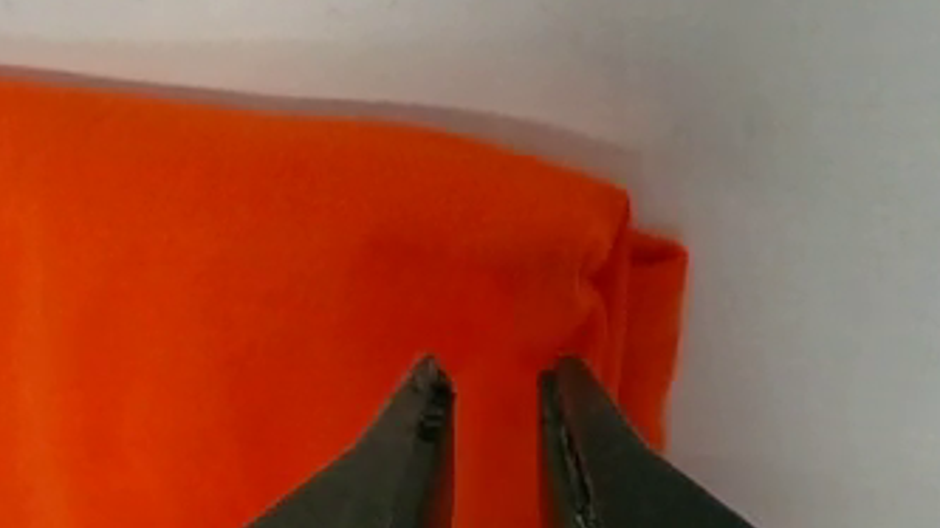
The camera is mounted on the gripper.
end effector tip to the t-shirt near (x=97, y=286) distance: 97 mm
